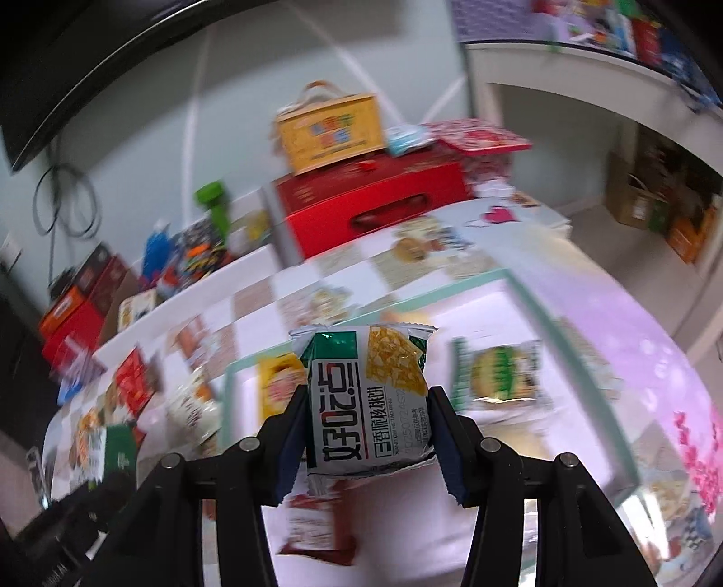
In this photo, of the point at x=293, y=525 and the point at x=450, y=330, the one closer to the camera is the point at x=293, y=525.
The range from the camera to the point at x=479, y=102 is 509 mm.
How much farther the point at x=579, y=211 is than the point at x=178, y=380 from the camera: 769 mm.
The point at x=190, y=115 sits 382 mm from the camera.
